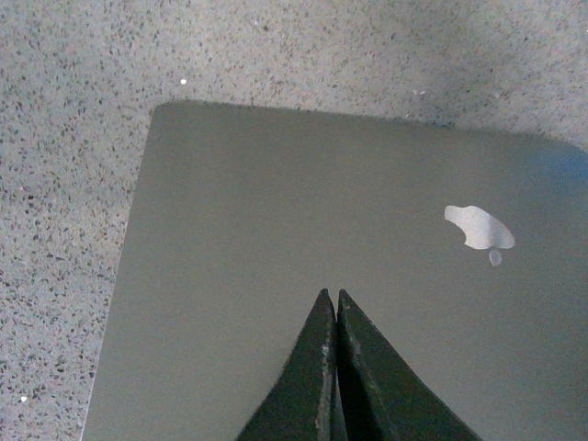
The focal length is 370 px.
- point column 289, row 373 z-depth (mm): 67
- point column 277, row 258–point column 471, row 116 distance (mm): 187
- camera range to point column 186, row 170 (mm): 205
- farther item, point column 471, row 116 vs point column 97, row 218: point column 471, row 116
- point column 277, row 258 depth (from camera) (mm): 202
